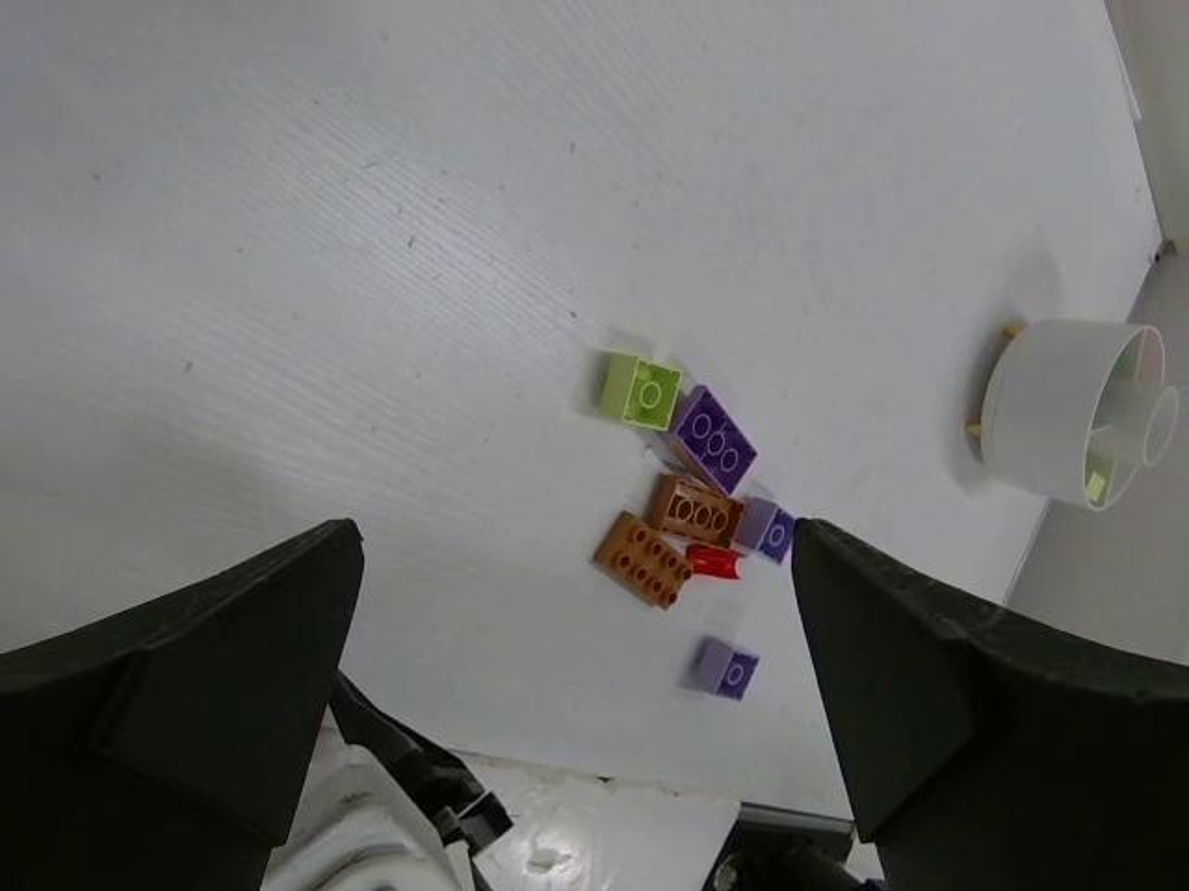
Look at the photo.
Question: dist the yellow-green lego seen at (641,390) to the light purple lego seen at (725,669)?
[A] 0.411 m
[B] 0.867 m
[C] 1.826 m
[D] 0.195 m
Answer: [D] 0.195 m

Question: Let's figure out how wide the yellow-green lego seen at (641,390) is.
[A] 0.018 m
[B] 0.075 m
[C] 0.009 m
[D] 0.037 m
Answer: [D] 0.037 m

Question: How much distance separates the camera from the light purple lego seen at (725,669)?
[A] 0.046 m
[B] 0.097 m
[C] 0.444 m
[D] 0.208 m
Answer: [C] 0.444 m

